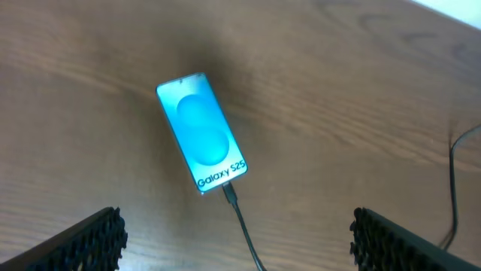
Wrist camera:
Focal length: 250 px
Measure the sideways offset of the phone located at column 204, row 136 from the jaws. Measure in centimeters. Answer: left by 4.7 cm
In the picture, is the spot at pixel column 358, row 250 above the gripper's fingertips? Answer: no
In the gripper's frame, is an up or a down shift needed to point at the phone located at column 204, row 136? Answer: down
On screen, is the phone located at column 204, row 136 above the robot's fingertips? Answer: yes
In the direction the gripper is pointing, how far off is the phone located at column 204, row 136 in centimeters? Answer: 20.4 cm
